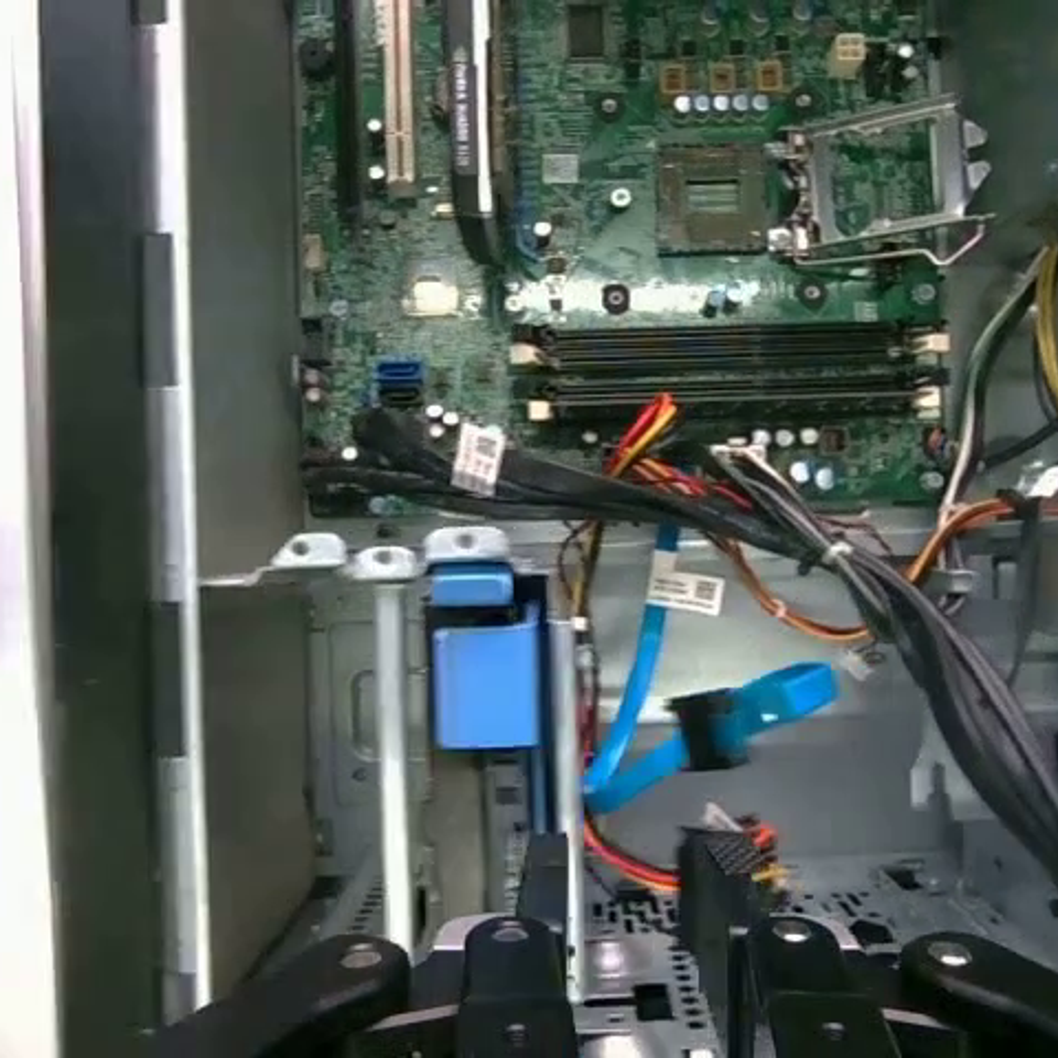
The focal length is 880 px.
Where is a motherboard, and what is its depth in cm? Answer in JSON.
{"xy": [580, 208], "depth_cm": 33.4}
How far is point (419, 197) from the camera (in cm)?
33.3
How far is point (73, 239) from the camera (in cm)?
17.3
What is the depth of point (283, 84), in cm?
31.9
